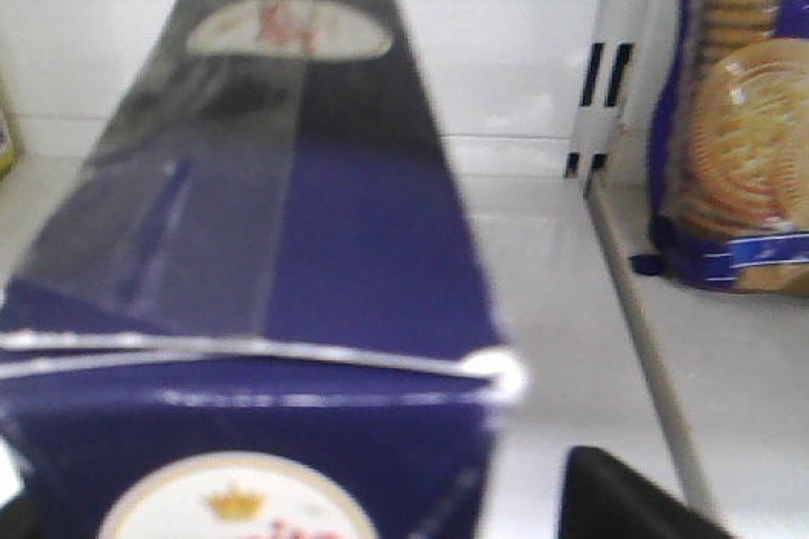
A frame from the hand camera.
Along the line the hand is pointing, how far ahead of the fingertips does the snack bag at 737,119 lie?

The snack bag at 737,119: 14.8 cm.

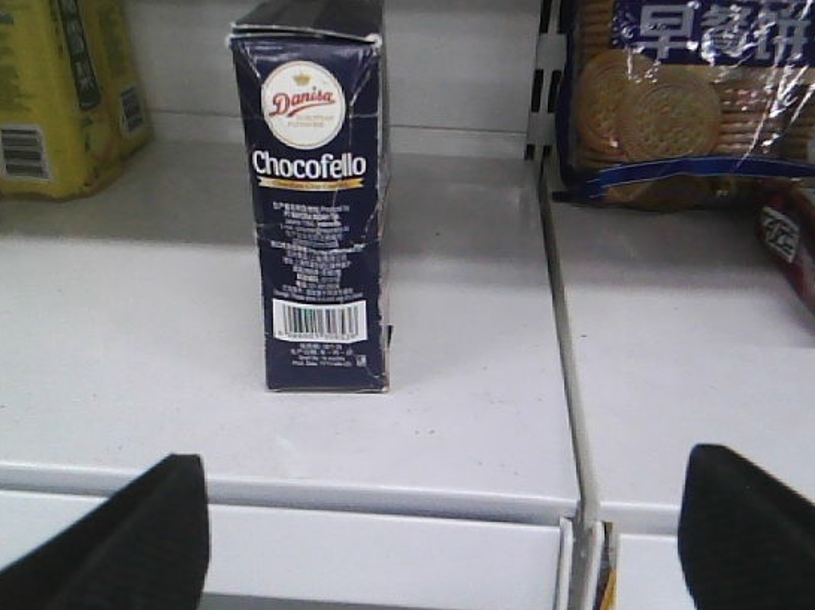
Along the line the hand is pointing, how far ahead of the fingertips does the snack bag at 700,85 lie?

The snack bag at 700,85: 30.3 cm.

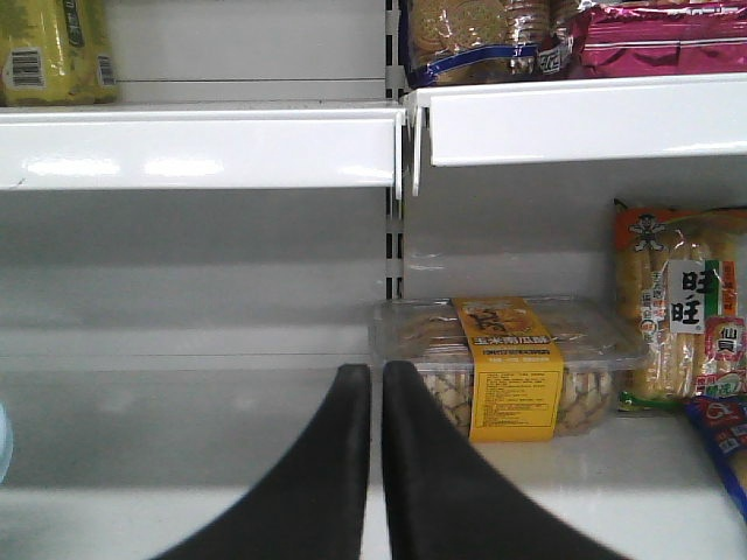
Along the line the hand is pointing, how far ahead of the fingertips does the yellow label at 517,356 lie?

The yellow label at 517,356: 31.6 cm.

